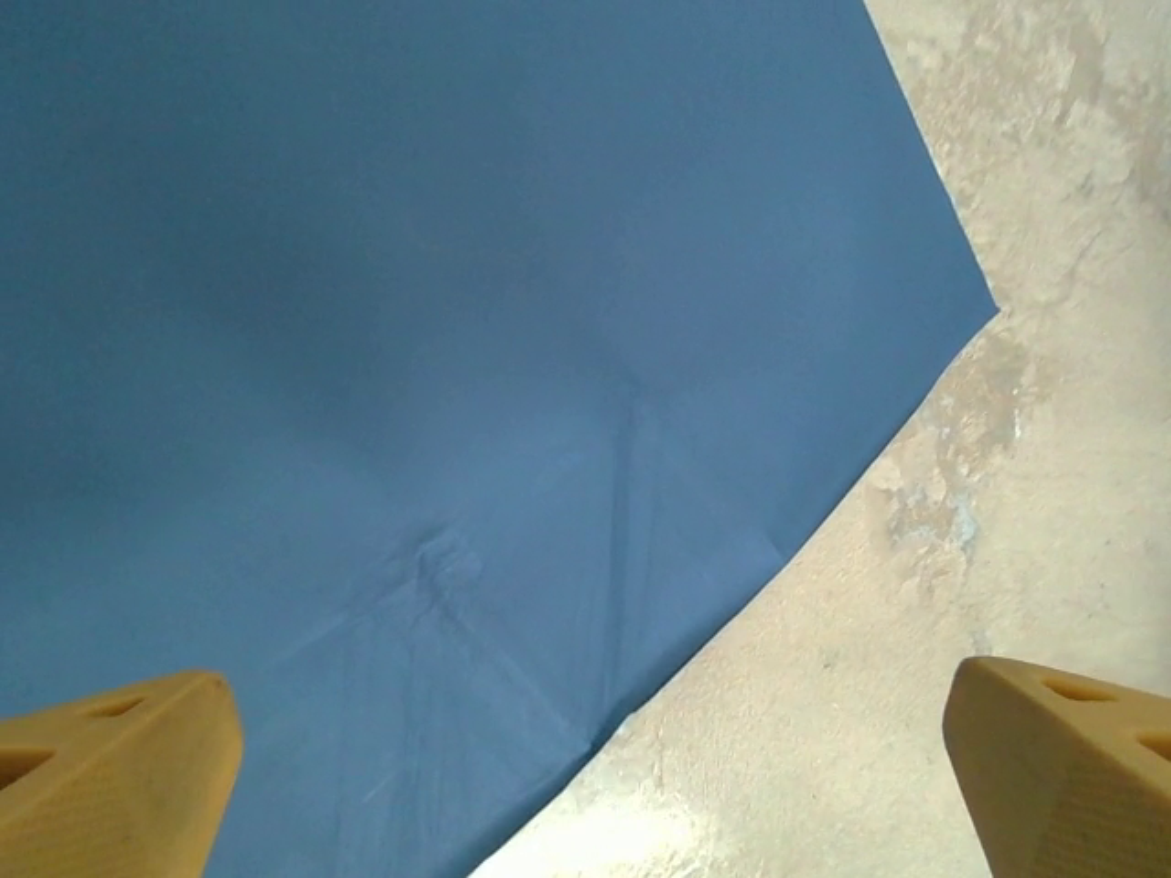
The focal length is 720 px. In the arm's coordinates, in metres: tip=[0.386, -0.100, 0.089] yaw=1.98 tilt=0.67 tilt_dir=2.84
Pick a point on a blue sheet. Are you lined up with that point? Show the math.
Blue sheet: pixel (452, 342)
Going straight down, the gripper lands at: (434, 598)
Offset right in the image: about 0.003 m
Offset up in the image: about 0.057 m
Image right, in the arm's axes = (cos(yaw), sin(yaw)) = (cos(1.98), sin(1.98)) = (-0.398, 0.917)
Image up, in the arm's axes = (-sin(yaw), cos(yaw)) = (-0.917, -0.398)
Move = offset right * image right + offset up * image up = 0.003 * (-0.398, 0.917) + 0.057 * (-0.917, -0.398) = (-0.053, -0.020) m
Goal = tip + move = (0.386, -0.100) + (-0.053, -0.020) = (0.333, -0.120) m
Distance to move = sqrt((-0.053)^2 + (-0.020)^2) = 0.057 m
Lined up (within 0.02 m)? 0.057 >= 0.02, so no
